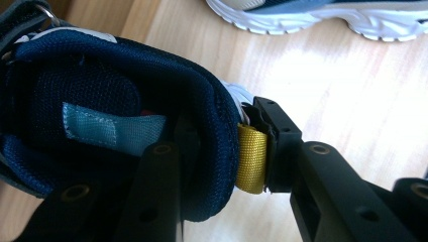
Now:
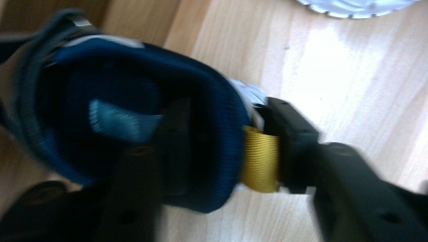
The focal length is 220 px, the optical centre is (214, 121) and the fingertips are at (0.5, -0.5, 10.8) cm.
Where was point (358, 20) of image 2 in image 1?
[275, 36]
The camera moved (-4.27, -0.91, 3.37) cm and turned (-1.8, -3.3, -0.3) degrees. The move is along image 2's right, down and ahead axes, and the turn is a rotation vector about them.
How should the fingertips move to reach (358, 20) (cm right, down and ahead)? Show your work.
In image 1: (275, 36)
Lens distortion: small
With the camera's turn undone = (275, 36) rotated by (1.8, 3.3, 0.3) degrees = (290, 27)
Disparity in x = 290 - 358 = -68 px
Pixels from centre = 290 - 214 = 76 px
Depth = (focal length * move right - pixels from centre * move ahead) / disparity = (220 * (-4.27) - 76 * 3.37) / (-68) = (-939.4 - 256.12) / (-68) = -1195.52 / (-68) = 17.6 cm
Right of the camera ≈ 11.7 cm
Down from the camera ≈ -8.2 cm
Offset = (right, down, depth) - fingertips = (11.7, -8.2, 17.6) - (0.5, -0.5, 10.8) = (11.2, -7.7, 6.8) cm
Between the fingers? no
